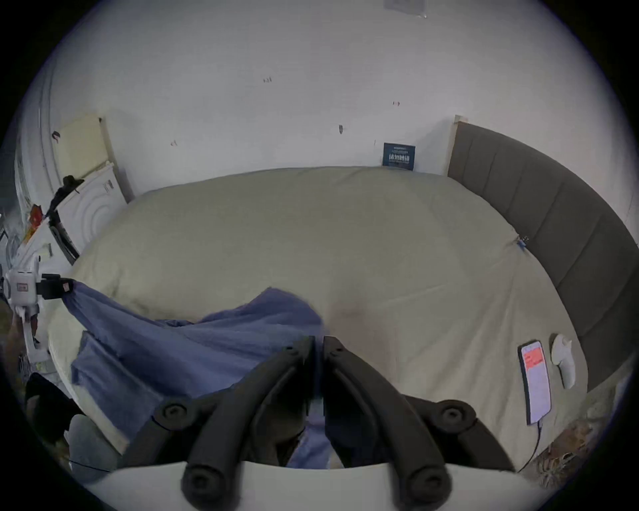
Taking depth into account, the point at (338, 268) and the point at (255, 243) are 20.4 cm apart.
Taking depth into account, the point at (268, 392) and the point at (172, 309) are 36.0 cm apart.
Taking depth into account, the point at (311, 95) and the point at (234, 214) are 66.3 cm apart.
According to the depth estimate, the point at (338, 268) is 35.7 cm from the camera.
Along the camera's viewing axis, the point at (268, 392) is 5.8 cm out.
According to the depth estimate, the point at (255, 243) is 42.2 cm from the camera.
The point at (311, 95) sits 66.8 cm from the camera.
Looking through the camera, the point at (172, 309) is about 28.8 cm away.
